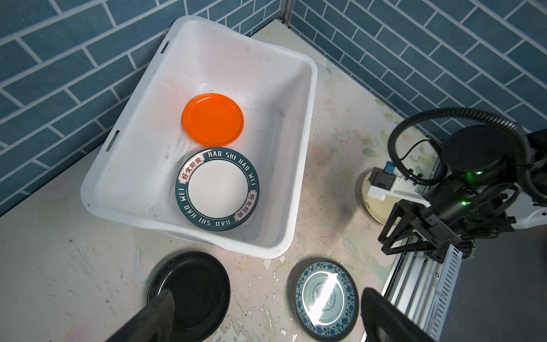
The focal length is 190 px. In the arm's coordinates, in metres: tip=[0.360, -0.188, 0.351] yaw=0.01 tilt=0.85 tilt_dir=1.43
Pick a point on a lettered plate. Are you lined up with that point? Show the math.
Lettered plate: pixel (217, 191)
Where the gripper would land if lowered vertically: (237, 274)
Offset right in the picture ≈ -0.052 m
Offset up in the picture ≈ 0.161 m
Picture right, in the arm's axes = (cos(yaw), sin(yaw)) = (cos(0.01), sin(0.01)) = (1.000, 0.010)
Picture up, in the arm's axes = (-sin(yaw), cos(yaw)) = (-0.010, 1.000)
Move = offset right × picture right + offset up × picture up = -0.052 × (1.000, 0.010) + 0.161 × (-0.010, 1.000) = (-0.054, 0.160) m
Goal = tip + move = (0.360, -0.188) + (-0.054, 0.160) = (0.306, -0.028) m
Length of the move = √((-0.054)² + 0.160²) = 0.169 m
Lined up (within 0.02 m)? 0.169 ≥ 0.02, so no
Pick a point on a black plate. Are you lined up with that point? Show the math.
Black plate: pixel (192, 274)
Where the gripper would land if lowered vertically: (237, 274)
Offset right in the picture ≈ -0.088 m
Offset up in the picture ≈ 0.001 m
Picture right, in the arm's axes = (cos(yaw), sin(yaw)) = (cos(0.01), sin(0.01)) = (1.000, 0.010)
Picture up, in the arm's axes = (-sin(yaw), cos(yaw)) = (-0.010, 1.000)
Move = offset right × picture right + offset up × picture up = -0.088 × (1.000, 0.010) + 0.001 × (-0.010, 1.000) = (-0.088, 0.000) m
Goal = tip + move = (0.360, -0.188) + (-0.088, 0.000) = (0.272, -0.188) m
Length of the move = √((-0.088)² + 0.000²) = 0.088 m
Lined up (within 0.02 m)? 0.088 ≥ 0.02, so no
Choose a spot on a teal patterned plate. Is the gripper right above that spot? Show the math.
Teal patterned plate: pixel (325, 298)
Where the gripper would land if lowered vertically: (237, 274)
Offset right in the picture ≈ 0.195 m
Offset up in the picture ≈ -0.049 m
Picture right, in the arm's axes = (cos(yaw), sin(yaw)) = (cos(0.01), sin(0.01)) = (1.000, 0.010)
Picture up, in the arm's axes = (-sin(yaw), cos(yaw)) = (-0.010, 1.000)
Move = offset right × picture right + offset up × picture up = 0.195 × (1.000, 0.010) + (-0.049) × (-0.010, 1.000) = (0.195, -0.047) m
Goal = tip + move = (0.360, -0.188) + (0.195, -0.047) = (0.555, -0.235) m
Length of the move = √(0.195² + (-0.047)²) = 0.201 m
Lined up (within 0.02 m)? 0.201 ≥ 0.02, so no
